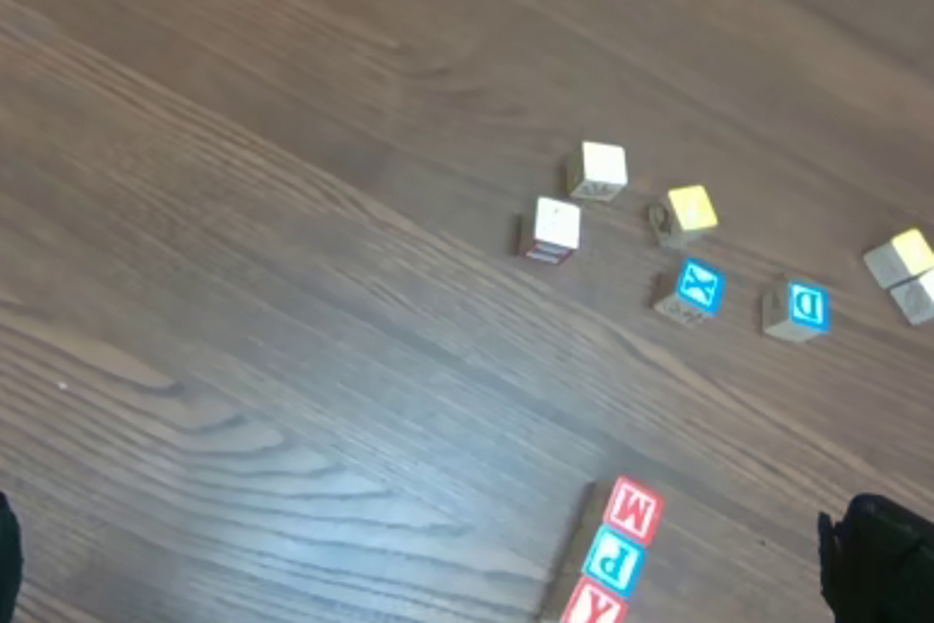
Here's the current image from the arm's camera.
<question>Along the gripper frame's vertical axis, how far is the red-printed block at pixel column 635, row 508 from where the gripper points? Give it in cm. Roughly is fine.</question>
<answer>25 centimeters down.</answer>
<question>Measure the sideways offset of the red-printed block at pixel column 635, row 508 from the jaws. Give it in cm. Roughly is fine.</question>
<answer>12 centimeters to the right.</answer>
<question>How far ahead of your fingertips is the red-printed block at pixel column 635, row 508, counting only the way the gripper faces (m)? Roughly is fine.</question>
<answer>0.27 meters.</answer>
